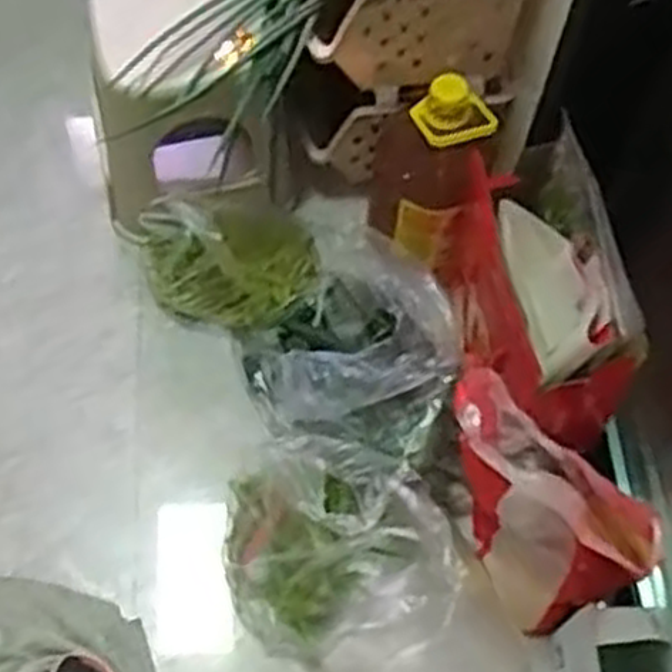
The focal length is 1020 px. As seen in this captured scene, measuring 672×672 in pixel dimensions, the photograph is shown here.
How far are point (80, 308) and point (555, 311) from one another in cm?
63.5

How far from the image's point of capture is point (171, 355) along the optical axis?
1462mm

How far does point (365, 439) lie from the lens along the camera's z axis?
132.2 cm

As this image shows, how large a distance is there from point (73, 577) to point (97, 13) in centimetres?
76.9

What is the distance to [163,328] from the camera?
4.874ft

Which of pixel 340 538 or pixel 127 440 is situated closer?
pixel 340 538

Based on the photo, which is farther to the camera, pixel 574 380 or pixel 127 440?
pixel 127 440

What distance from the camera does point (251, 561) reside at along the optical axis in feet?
4.18

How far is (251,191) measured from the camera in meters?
1.57

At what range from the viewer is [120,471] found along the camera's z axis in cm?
136.7

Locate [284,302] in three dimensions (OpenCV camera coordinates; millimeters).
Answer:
(-76, -48, 1484)

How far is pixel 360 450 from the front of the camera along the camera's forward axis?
1.26 metres

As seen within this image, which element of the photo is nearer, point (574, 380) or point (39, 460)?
point (574, 380)

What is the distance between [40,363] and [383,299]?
0.48 m

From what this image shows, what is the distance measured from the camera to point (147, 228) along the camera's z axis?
151.9 centimetres

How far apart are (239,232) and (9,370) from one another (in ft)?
1.25

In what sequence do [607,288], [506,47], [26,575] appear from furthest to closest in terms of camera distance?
[506,47], [26,575], [607,288]

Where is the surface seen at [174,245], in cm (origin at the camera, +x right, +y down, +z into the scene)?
(-23.7, -13.2, 148.8)

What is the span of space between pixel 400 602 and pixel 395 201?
539 millimetres

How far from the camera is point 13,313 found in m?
1.40

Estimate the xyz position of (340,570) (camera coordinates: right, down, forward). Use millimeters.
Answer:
(6, 278, 1207)

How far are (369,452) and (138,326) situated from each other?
0.44 m

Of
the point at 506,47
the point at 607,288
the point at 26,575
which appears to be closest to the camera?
the point at 607,288
